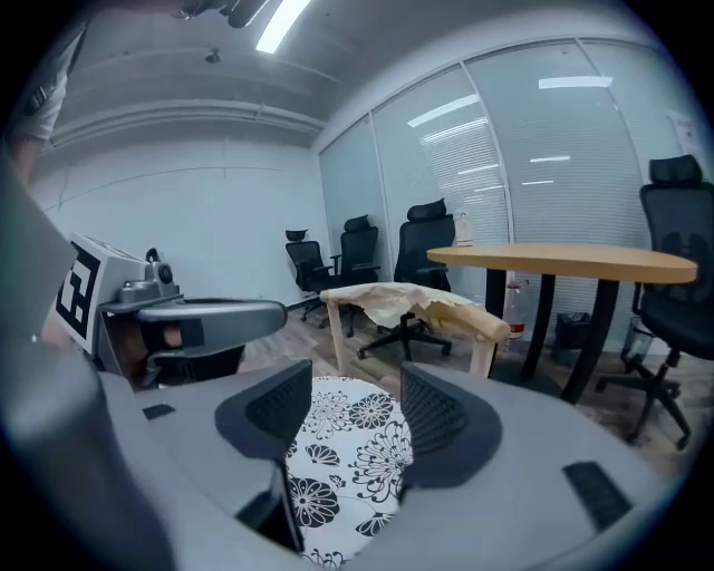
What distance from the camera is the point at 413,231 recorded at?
132.3 centimetres

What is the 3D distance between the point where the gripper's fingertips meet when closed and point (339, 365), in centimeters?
40.3

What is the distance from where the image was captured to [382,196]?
5.344 ft

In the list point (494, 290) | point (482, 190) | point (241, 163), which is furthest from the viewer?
point (241, 163)

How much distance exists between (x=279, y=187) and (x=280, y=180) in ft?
0.424

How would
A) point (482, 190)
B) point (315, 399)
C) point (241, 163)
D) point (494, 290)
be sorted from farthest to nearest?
point (241, 163), point (482, 190), point (494, 290), point (315, 399)

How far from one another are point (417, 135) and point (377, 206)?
80.6 cm

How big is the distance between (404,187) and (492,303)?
1.317 meters

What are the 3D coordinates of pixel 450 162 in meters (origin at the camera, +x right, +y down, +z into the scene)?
(0.728, -0.942, 1.062)

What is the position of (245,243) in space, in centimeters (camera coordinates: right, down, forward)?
(-146.7, -49.2, 192.8)

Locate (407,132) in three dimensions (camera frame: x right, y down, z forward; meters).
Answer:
(0.461, -1.387, 1.216)

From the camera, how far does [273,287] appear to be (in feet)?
7.285

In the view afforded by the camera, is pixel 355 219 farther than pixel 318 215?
No

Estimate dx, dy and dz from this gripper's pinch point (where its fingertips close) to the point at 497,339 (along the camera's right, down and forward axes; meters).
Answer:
(0.170, 0.016, 0.051)

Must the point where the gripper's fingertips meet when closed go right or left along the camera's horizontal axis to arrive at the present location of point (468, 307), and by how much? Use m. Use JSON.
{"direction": "right", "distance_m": 0.156}

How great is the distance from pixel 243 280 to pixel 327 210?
60.68 inches

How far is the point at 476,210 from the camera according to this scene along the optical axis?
1031mm

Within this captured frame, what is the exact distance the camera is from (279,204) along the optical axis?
214.8 centimetres

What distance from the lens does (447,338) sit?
1235 mm

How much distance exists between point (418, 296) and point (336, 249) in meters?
2.231

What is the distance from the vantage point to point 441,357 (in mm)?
1031

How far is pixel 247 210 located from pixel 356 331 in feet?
6.756

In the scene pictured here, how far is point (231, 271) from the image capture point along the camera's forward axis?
1.834 m

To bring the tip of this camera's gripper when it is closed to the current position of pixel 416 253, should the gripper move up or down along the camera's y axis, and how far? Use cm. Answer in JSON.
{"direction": "up", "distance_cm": 26.9}

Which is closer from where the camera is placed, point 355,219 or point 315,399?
point 315,399

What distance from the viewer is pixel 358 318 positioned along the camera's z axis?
1831 millimetres

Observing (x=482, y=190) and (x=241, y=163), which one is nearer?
(x=482, y=190)
